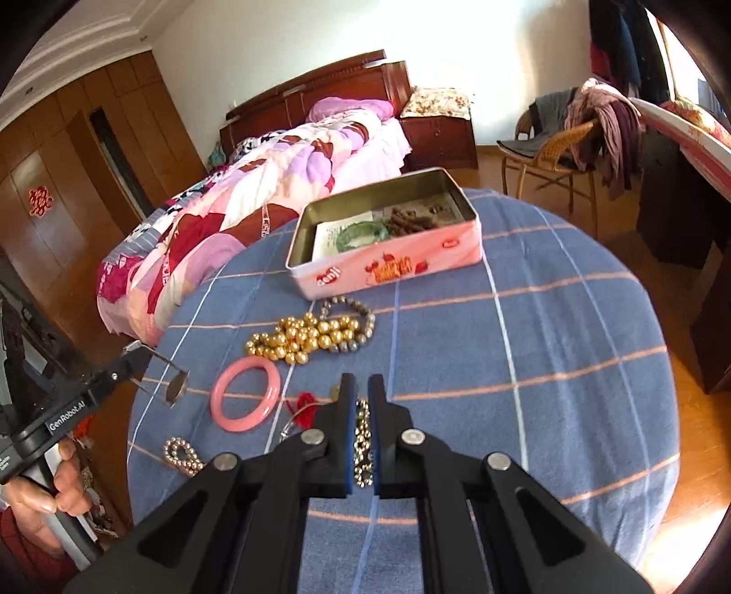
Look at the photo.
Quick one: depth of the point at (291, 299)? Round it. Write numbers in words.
Thirty-one centimetres

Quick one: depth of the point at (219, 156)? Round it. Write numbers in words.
Two hundred fifty-one centimetres

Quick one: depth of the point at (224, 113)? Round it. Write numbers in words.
Two hundred twenty-nine centimetres

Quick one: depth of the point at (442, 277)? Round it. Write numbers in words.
Twenty-six centimetres

